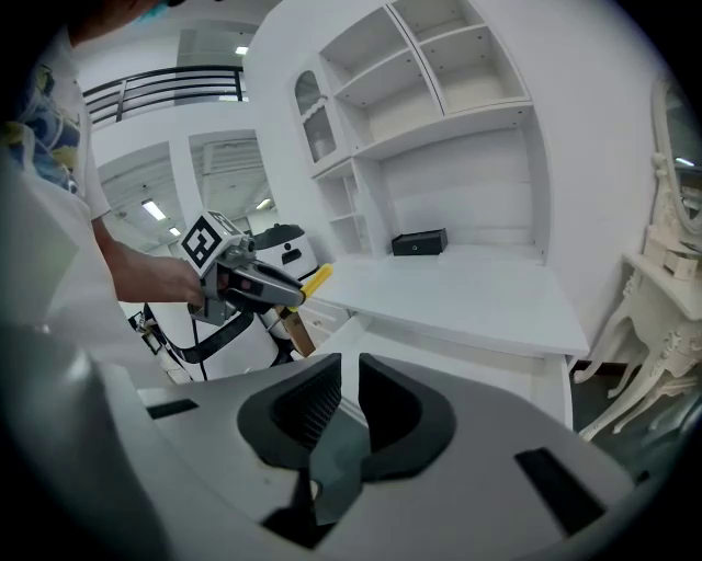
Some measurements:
measured depth of the spot at <221, 227> ... 18.0 cm
the yellow handle at pixel <309, 282> z distance from camera ... 23.5 cm
nearest to cam (the spot at <262, 327>|the spot at <229, 289>) ... the spot at <229, 289>
